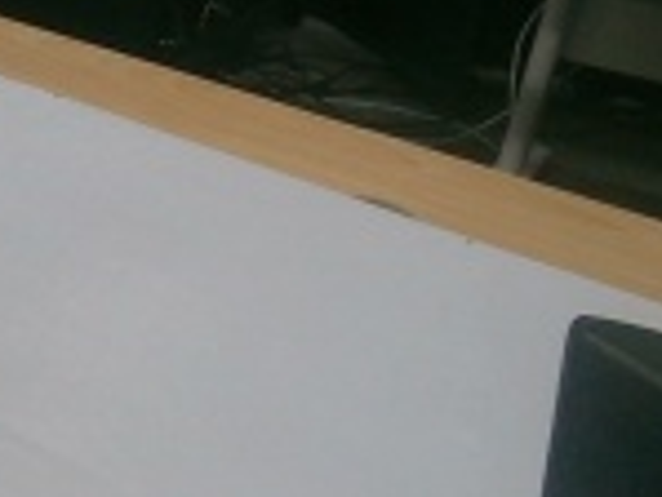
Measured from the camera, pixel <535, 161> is 196.1 centimetres away.
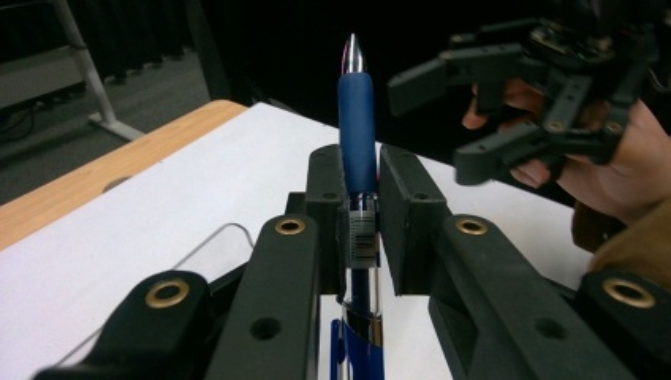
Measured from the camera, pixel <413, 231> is 7.6 centimetres away.
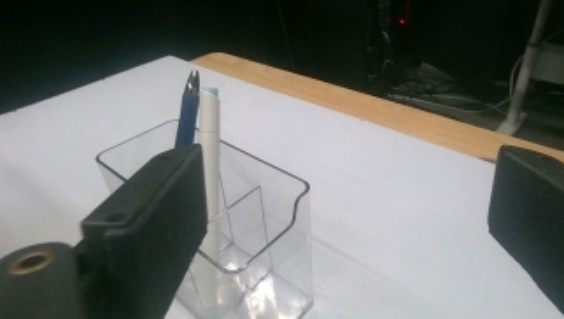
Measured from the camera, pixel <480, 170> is 36.2 centimetres away.
